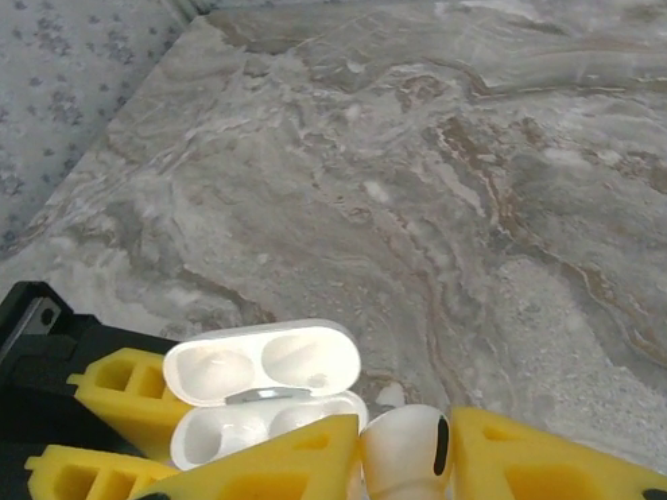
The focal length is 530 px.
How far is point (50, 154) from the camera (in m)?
0.675
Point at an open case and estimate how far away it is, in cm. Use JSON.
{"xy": [264, 392], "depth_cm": 15.5}
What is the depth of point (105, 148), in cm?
64.9
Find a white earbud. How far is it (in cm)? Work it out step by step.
Position in the image: (406, 473)
Opposite edges: (367, 482), (448, 482)
Apparent size = 448 - 367 = 81 px
Physical size ≈ 1.4 cm
Depth = focal length · physical size / apparent size = 530 · 1.4 / 81 = 9.2 cm
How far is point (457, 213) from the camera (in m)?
0.411
